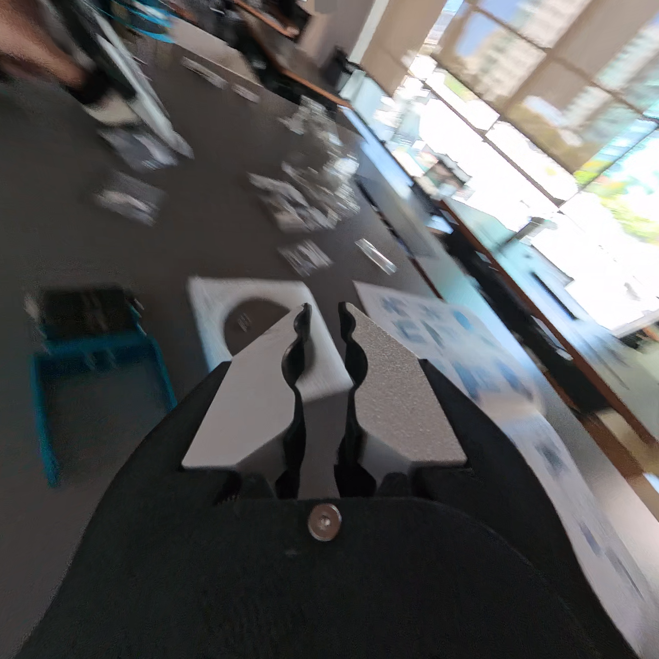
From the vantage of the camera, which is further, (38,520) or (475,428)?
(38,520)

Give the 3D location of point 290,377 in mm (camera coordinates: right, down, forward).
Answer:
(-14, 18, 102)

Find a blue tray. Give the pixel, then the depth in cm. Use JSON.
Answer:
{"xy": [96, 349], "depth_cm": 16.2}

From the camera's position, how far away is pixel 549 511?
0.055 meters

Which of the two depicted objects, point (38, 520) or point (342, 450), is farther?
point (342, 450)

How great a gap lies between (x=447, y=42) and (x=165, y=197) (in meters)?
4.803

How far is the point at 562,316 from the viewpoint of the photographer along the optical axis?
3.785ft

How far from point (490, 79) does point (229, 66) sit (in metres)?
3.216

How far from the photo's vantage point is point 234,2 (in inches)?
104.79

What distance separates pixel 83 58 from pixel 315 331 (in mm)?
321

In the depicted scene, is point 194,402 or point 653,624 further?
point 653,624

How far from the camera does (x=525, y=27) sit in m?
2.799

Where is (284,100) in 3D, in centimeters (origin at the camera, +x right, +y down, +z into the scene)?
(-10.9, -55.8, 67.4)

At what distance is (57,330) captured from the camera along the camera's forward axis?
0.157 meters

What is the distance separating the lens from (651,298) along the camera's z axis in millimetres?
2390

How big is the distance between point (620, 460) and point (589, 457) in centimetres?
259.8

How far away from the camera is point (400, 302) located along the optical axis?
0.406m

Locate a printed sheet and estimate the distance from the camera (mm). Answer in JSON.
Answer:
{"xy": [463, 349], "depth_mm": 402}

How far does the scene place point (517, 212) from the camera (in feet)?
10.034
